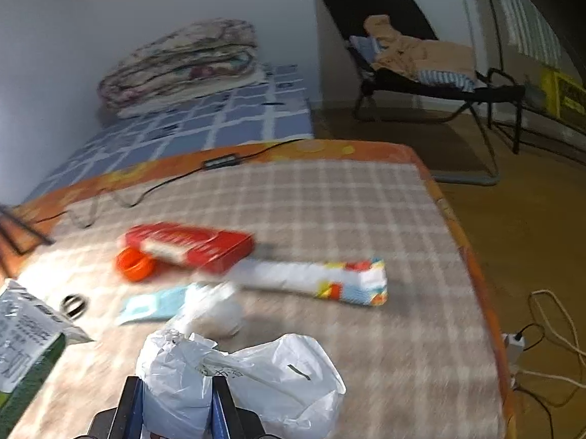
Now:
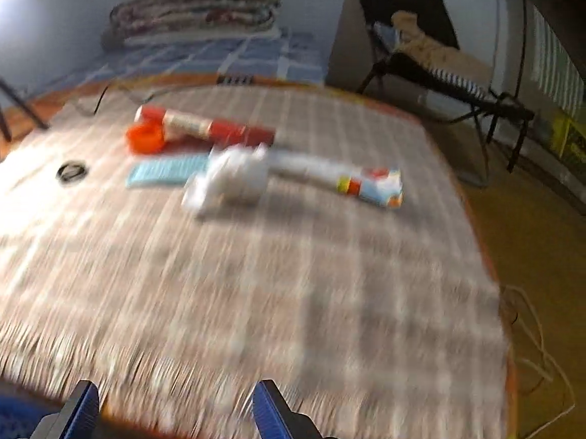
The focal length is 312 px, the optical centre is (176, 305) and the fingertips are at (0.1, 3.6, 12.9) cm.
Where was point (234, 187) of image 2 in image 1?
[209, 328]
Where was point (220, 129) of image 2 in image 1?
[194, 259]
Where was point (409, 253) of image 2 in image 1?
[392, 361]
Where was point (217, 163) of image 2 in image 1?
[190, 308]
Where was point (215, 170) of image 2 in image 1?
[188, 316]
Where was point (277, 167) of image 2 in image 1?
[254, 286]
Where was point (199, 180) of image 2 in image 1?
[176, 326]
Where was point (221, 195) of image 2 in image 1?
[198, 335]
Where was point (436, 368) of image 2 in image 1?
out of view
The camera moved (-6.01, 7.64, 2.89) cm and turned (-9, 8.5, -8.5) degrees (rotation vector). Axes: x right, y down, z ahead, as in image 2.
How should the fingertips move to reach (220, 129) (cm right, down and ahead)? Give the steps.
Same point in image 1: (194, 259)
Lens distortion: too large to triangulate
Depth: about 26.5 cm
Right of the camera: about 4.3 cm
Down from the camera: about -17.0 cm
From the fingertips = (right, down, depth) - fingertips = (4.3, -17.0, 26.5) - (0.1, 3.6, 12.9) = (4.2, -20.6, 13.6) cm
Between the fingers? no
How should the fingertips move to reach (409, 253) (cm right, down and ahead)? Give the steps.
Same point in image 1: (392, 361)
Lens distortion: too large to triangulate
Depth: about 20.7 cm
Right of the camera: about 19.8 cm
Down from the camera: about -4.4 cm
From the fingertips = (right, down, depth) - fingertips = (19.8, -4.4, 20.7) - (0.1, 3.6, 12.9) = (19.7, -8.0, 7.8) cm
Between the fingers? no
